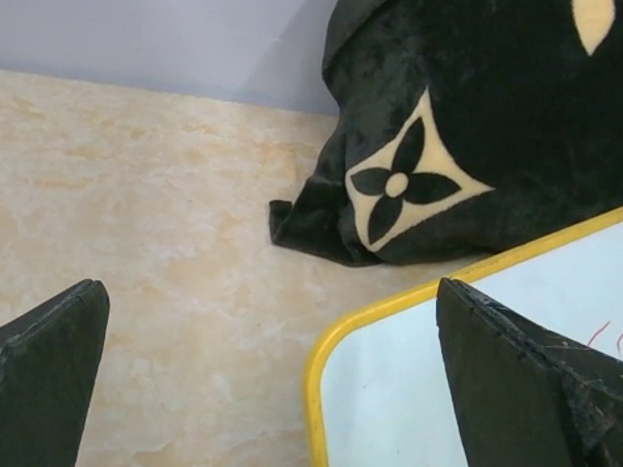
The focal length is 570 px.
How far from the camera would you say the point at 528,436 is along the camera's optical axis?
0.328 ft

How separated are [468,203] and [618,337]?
0.708ft

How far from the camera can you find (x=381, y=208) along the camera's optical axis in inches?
21.22

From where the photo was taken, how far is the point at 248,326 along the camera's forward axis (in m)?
0.50

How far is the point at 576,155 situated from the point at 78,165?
48.6cm

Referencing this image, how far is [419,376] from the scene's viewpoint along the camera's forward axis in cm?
24.6

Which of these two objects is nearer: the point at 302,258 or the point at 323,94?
the point at 302,258

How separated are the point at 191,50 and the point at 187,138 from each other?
11.2 cm

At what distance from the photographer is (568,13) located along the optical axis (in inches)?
20.43

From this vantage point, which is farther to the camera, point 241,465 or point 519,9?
point 519,9

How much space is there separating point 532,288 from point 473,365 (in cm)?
16.8

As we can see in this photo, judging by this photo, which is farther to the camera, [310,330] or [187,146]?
[187,146]

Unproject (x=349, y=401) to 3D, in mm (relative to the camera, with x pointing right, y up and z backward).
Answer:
(14, -66, -226)

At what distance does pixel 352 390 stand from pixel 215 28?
542mm

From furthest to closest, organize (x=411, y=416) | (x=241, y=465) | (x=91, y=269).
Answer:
(x=91, y=269)
(x=241, y=465)
(x=411, y=416)

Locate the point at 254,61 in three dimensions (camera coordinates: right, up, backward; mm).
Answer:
(-71, 212, -692)

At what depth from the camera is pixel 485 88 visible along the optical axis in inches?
19.67

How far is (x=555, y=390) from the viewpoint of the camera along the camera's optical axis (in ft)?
0.30

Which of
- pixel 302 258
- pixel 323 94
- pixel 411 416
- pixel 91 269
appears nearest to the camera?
pixel 411 416

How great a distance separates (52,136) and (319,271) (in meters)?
0.33

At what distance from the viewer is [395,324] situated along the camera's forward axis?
0.762 ft

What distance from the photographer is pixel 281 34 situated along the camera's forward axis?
671 millimetres

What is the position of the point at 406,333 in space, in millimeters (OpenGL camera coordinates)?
(38, -41, -236)
